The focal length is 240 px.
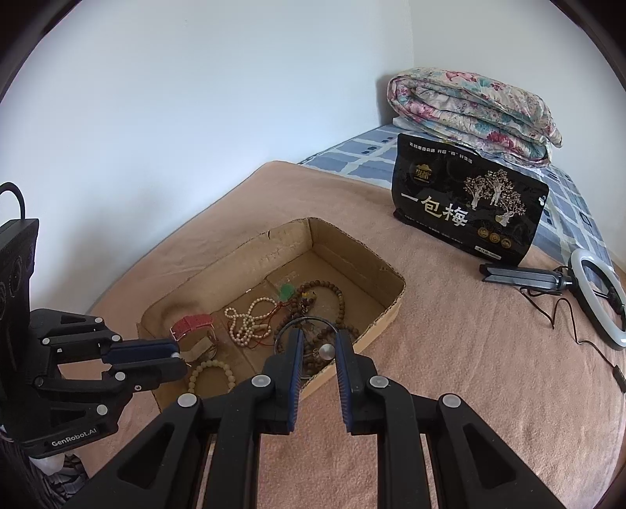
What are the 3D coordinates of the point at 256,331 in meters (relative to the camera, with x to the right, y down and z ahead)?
(-0.067, 0.068, 0.267)

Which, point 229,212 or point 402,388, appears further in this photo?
point 229,212

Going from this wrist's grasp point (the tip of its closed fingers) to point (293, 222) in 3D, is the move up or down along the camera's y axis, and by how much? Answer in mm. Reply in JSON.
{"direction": "up", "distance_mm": 100}

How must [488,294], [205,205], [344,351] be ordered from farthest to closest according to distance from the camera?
[205,205] → [488,294] → [344,351]

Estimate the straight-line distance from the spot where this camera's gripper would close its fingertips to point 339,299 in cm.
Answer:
15.0

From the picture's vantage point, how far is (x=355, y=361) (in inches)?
3.64

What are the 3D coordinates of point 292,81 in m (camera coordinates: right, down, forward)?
(-0.058, -0.496, 0.483)

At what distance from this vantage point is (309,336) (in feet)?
0.837

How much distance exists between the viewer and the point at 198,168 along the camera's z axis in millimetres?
429

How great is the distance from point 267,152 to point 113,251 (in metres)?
0.427

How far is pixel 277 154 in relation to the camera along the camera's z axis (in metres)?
0.575

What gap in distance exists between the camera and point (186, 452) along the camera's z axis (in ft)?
0.151

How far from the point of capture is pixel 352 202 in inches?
17.04

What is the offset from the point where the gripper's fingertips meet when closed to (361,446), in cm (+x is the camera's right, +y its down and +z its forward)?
(4.2, 12.4, 4.6)

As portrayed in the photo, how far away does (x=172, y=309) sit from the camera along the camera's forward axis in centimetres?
25.0

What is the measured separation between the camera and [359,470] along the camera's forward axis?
6.27 inches

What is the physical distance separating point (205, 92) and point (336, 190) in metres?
0.347

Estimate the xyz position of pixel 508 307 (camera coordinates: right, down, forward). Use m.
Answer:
(0.267, 0.049, 0.250)

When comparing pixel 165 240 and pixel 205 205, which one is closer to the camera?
pixel 165 240

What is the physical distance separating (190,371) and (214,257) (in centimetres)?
19.2

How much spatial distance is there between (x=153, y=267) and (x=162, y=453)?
1.336 feet

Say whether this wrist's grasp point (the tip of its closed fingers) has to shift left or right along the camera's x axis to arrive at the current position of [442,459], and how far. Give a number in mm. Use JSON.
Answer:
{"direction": "right", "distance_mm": 37}

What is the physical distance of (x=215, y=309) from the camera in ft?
0.950

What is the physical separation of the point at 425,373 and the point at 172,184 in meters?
0.521

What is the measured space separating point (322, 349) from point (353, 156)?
0.589 meters

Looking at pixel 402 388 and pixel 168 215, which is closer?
pixel 402 388

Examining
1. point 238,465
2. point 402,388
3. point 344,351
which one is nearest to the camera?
point 238,465
